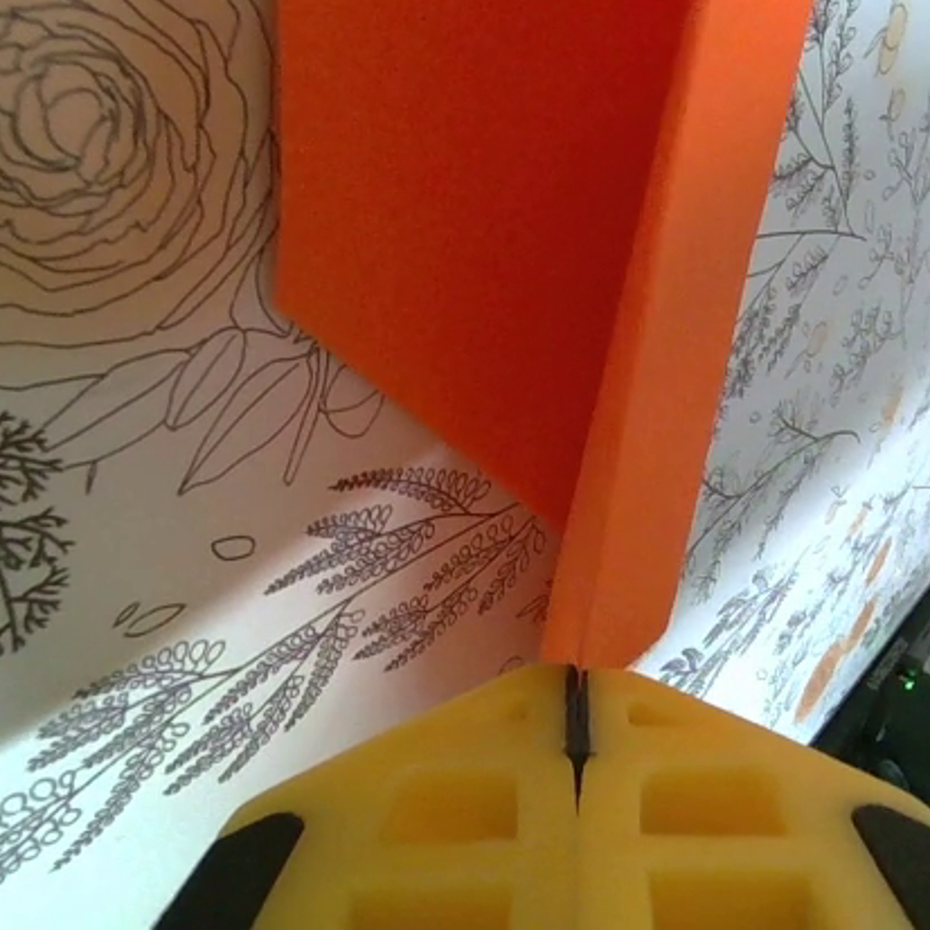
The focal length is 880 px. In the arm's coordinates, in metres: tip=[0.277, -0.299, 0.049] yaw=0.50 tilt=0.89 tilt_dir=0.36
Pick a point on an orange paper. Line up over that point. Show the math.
Orange paper: at (543, 46)
Spot straight below the gripper: (366, 572)
Offset right in the image: about 0.003 m
Offset up in the image: about 0.067 m
Image right, in the arm's axes = (cos(yaw), sin(yaw)) = (cos(0.50), sin(0.50)) = (0.878, 0.479)
Image up, in the arm's axes = (-sin(yaw), cos(yaw)) = (-0.479, 0.878)
Move = offset right * image right + offset up * image up = 0.003 * (0.878, 0.479) + 0.067 * (-0.479, 0.878) = (-0.029, 0.060) m
Goal = tip + move = (0.277, -0.299) + (-0.029, 0.060) = (0.248, -0.239) m
Distance to move = sqrt((-0.029)^2 + 0.060^2) = 0.067 m
Already lined up (within 0.02 m)? 0.067 >= 0.02, so no
